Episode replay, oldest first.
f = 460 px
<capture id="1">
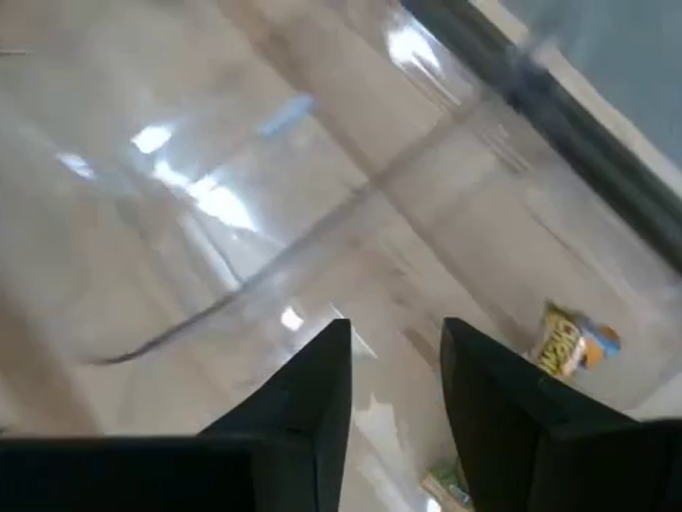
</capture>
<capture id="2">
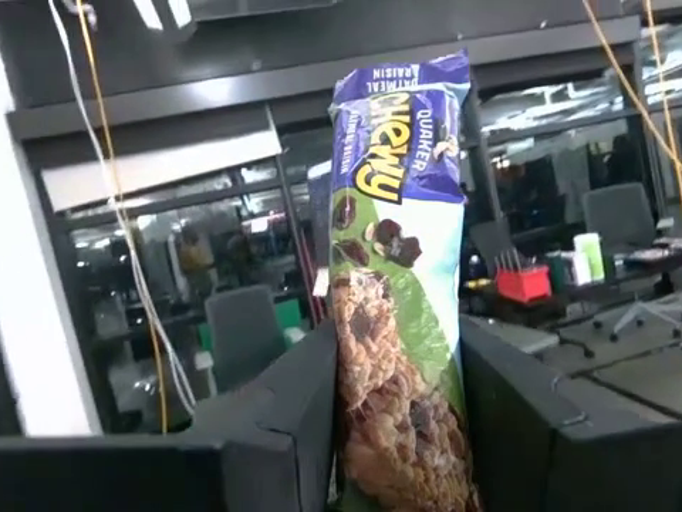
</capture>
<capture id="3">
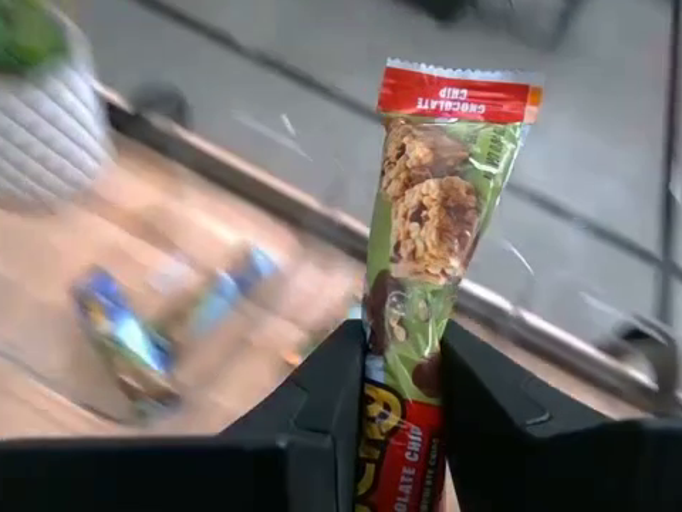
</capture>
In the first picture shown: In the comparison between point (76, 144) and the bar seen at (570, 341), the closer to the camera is the bar seen at (570, 341).
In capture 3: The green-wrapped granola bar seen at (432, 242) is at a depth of 9 cm.
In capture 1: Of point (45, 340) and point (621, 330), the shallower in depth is point (621, 330).
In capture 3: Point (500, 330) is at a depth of 46 cm.
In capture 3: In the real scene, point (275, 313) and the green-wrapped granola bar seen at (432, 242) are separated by 35 cm, point to point.
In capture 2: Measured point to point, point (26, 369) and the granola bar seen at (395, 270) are 320 cm apart.
